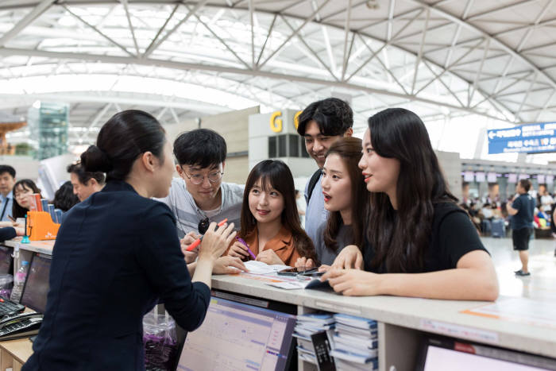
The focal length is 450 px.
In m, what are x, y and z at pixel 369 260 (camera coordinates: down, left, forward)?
(0.27, -0.32, 1.60)

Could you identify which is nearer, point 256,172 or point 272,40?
point 256,172

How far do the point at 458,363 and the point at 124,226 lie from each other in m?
0.93

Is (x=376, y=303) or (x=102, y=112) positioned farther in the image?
(x=102, y=112)

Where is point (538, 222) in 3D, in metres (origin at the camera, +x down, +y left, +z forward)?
(1.23, -8.76, 15.25)

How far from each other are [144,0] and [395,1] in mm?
6719

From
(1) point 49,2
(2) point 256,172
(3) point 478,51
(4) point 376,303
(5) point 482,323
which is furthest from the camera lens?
(3) point 478,51

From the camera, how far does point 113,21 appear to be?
610 inches

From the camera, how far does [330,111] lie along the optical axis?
7.79ft

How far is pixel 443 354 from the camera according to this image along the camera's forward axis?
3.61ft

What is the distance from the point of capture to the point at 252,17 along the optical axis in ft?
33.2

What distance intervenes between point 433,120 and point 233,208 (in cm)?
2387

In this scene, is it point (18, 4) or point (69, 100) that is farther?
point (69, 100)

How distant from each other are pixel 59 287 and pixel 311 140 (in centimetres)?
150

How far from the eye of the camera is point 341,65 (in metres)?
20.3

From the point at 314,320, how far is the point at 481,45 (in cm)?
1646

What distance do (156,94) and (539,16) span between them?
18871 mm

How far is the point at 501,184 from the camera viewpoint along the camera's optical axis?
16.9 m

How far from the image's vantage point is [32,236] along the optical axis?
3080 mm

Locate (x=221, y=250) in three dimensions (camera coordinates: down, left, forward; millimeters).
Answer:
(235, 205, 1640)

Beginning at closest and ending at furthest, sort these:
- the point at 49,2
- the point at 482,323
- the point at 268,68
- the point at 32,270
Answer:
the point at 482,323, the point at 32,270, the point at 49,2, the point at 268,68

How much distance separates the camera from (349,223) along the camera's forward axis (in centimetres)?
202

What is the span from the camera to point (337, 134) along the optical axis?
2416mm
